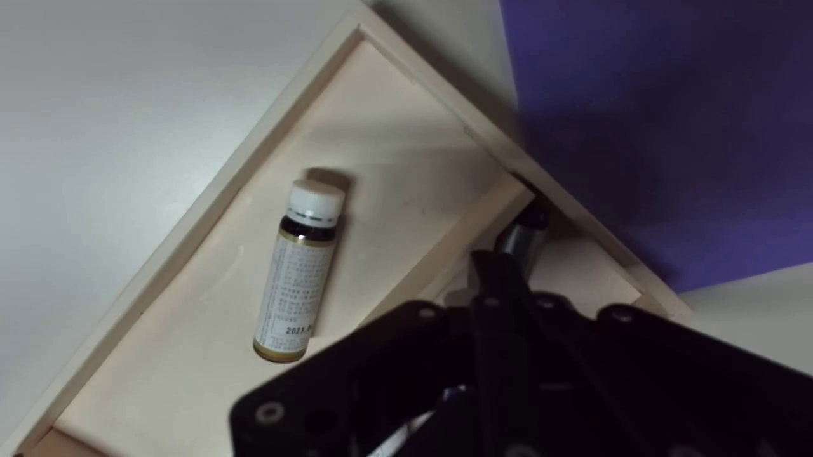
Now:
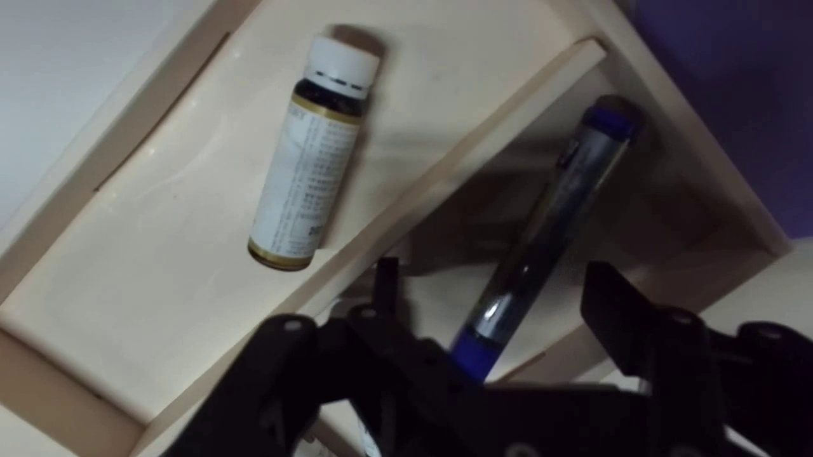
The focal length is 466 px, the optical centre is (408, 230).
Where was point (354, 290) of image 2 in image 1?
hidden
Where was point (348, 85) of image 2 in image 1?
[319, 219]
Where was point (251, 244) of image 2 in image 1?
[255, 342]
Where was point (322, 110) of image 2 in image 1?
[300, 240]
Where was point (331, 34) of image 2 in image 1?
[306, 178]
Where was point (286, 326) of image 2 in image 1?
on the gripper
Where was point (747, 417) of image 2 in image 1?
on the gripper
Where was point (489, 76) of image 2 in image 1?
[436, 196]
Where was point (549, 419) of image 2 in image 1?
on the gripper
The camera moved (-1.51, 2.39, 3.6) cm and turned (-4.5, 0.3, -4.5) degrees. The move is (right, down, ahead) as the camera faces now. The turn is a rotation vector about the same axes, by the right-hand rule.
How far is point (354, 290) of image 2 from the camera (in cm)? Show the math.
Match in image 1: hidden, so can't triangulate
Depth: about 18.3 cm
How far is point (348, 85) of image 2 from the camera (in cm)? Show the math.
Match in image 1: (319, 219)
Lens distortion: small
With the camera's turn undone = (319, 219) rotated by (4.5, -0.3, 4.5) degrees = (319, 175)
Disparity in y = 175 - 85 = 90 px
Pixels from centre = 175 - 230 = -55 px
Depth = (focal length * move down - pixels from centre * move ahead) / disparity = (466 * 2.39 - (-55) * 3.6) / 90 = (1113.74 - (-198)) / 90 = 1311.74 / 90 = 14.6 cm
